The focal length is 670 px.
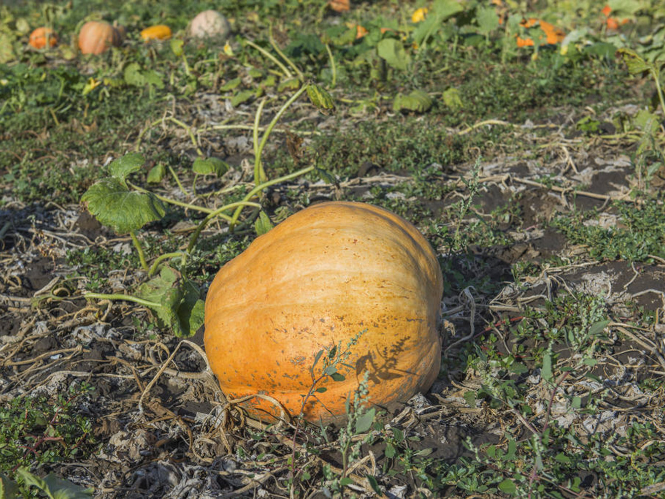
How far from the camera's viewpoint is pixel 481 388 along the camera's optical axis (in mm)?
2956

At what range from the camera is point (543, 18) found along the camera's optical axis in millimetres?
8189

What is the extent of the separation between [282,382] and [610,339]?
64.1 inches

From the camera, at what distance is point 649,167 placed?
4368 millimetres

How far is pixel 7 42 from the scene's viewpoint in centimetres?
824

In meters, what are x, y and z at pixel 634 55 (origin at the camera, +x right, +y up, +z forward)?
(2.01, 1.29, 4.48)

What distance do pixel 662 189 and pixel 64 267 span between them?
4.13 meters

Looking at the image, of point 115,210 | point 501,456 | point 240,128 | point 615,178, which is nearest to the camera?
point 501,456

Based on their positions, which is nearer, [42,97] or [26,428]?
[26,428]

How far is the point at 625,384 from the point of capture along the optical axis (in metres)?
3.07

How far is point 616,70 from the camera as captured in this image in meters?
6.65

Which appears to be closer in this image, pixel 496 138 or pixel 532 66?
pixel 496 138

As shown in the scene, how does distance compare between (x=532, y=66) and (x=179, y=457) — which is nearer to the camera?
(x=179, y=457)

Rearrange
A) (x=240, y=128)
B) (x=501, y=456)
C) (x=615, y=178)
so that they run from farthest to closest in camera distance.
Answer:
(x=240, y=128) > (x=615, y=178) > (x=501, y=456)

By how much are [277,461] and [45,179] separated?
3542mm

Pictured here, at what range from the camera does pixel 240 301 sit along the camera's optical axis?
2893 mm

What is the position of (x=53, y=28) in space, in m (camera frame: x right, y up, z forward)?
(-3.91, 3.09, 9.30)

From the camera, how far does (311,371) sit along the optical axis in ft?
8.80

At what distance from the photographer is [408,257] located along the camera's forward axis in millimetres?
2818

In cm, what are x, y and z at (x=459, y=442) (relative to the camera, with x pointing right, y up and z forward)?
(52, -80, 277)

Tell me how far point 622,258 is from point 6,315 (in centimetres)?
360

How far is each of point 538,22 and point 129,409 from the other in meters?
6.21

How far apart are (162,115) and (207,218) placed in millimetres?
2877
